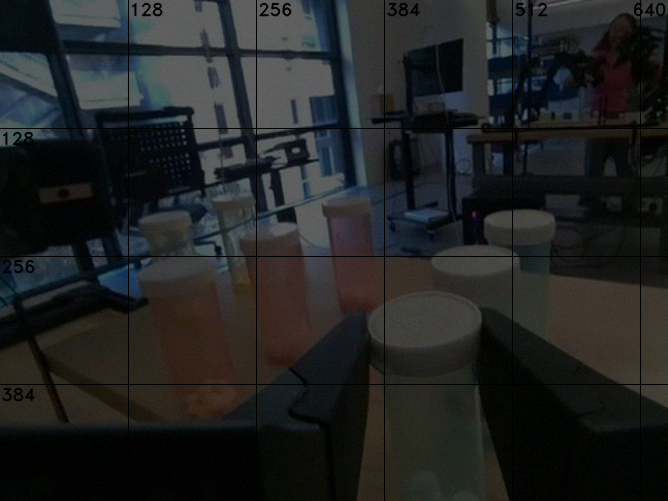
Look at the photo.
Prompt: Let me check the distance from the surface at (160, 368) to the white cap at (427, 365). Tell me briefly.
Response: 0.17m

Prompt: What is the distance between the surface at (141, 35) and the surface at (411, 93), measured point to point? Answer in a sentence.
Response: I get 2.15m.

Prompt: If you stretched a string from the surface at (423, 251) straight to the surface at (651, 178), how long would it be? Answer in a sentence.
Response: That's roughly 1.48m.

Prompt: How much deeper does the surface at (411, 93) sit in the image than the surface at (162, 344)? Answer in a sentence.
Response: I'd say 3.09m.

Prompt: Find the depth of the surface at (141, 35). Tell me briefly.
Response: Roughly 3.65m from the viewpoint.

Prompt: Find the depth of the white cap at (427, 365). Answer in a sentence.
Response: It's roughly 0.09m from the lens.

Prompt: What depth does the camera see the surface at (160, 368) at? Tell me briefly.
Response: Roughly 0.23m from the viewpoint.

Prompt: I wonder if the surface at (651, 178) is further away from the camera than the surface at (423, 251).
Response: No.

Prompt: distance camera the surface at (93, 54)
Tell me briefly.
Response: Approximately 3.45m.

